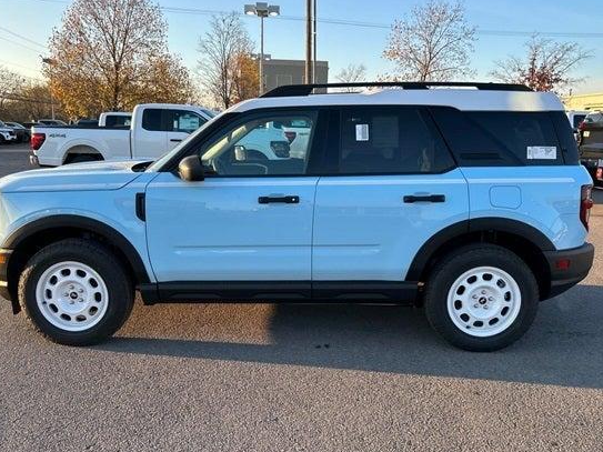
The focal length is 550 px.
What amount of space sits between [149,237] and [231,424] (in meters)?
1.52

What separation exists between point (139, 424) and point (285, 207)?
1689 millimetres

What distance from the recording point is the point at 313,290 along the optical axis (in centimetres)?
403

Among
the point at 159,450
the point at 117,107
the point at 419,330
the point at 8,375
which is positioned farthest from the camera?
the point at 117,107

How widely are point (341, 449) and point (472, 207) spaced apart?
193 cm

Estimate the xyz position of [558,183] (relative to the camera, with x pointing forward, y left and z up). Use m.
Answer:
(3.90, -1.80, 0.30)

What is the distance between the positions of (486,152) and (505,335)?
134 centimetres

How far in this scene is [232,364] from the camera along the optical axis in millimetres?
3809

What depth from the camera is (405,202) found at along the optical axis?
3.87 meters

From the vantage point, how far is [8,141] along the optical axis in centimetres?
4224

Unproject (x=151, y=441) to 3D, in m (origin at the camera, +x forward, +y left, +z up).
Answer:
(2.90, 0.79, -1.14)

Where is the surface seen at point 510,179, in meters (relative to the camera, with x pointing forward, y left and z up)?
(3.90, -1.47, 0.33)

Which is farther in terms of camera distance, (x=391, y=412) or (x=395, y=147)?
(x=395, y=147)

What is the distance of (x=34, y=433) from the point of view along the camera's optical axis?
296cm

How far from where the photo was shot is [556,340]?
4.29 meters

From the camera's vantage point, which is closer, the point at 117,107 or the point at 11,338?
the point at 11,338

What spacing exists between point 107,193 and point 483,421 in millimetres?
2870

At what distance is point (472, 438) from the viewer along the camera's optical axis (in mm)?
2960

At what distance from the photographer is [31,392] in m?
3.40

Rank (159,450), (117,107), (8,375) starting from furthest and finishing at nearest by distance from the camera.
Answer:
1. (117,107)
2. (8,375)
3. (159,450)

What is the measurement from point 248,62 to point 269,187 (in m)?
36.9

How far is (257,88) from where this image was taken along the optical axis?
133ft

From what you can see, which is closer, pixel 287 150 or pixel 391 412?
pixel 391 412
